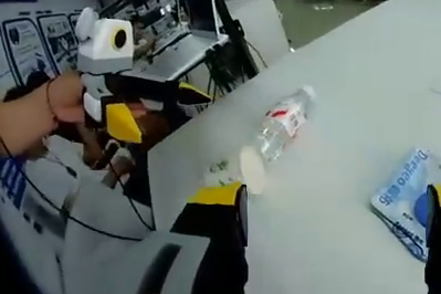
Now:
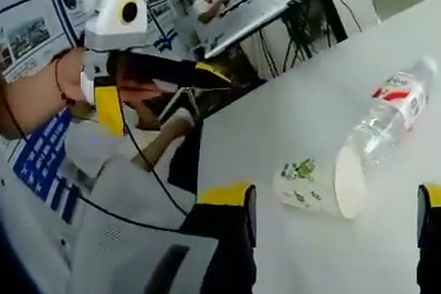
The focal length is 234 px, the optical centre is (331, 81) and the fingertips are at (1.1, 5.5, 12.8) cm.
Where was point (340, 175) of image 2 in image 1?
[245, 164]
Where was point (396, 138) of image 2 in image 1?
[282, 142]
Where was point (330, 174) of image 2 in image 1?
[237, 164]
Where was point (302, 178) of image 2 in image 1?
[222, 170]
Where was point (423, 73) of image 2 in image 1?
[302, 97]
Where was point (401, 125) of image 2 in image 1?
[285, 133]
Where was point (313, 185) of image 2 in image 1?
[228, 173]
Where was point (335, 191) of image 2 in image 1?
[242, 175]
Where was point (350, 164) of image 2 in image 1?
[253, 159]
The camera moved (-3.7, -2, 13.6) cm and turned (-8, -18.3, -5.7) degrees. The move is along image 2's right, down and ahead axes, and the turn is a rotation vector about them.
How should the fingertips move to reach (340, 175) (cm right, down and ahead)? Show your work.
Match in image 1: (245, 164)
Lens distortion: too large to triangulate
Depth ~ 19.8 cm
Right of the camera ~ 0.8 cm
Down from the camera ~ 8.4 cm
From the fingertips = (right, down, depth) - fingertips = (0.8, 8.4, 19.8) - (1.1, 5.5, 12.8) = (-0.3, 2.9, 7.0) cm
Would closing now pinch that exact spot? no
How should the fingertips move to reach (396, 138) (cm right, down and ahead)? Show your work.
Match in image 1: (282, 142)
Lens distortion: too large to triangulate
Depth ~ 24.9 cm
Right of the camera ~ 7.2 cm
Down from the camera ~ 6.4 cm
From the fingertips = (right, down, depth) - fingertips = (7.2, 6.4, 24.9) - (1.1, 5.5, 12.8) = (6.1, 0.9, 12.1) cm
Would closing now pinch that exact spot? no
